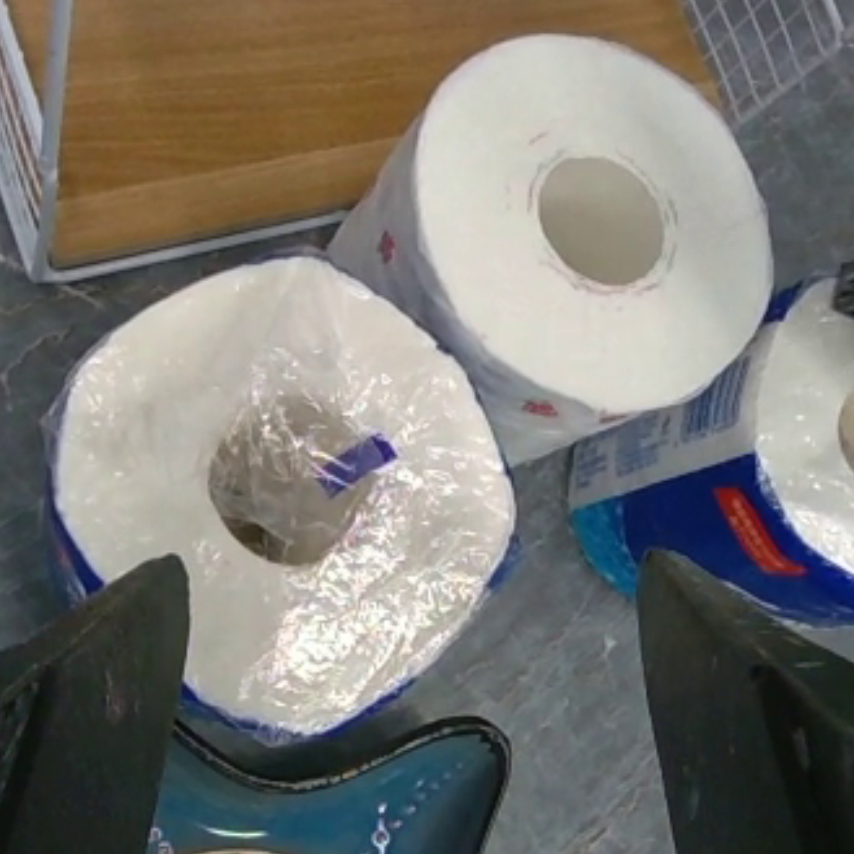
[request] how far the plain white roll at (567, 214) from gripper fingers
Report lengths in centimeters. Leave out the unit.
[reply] 16
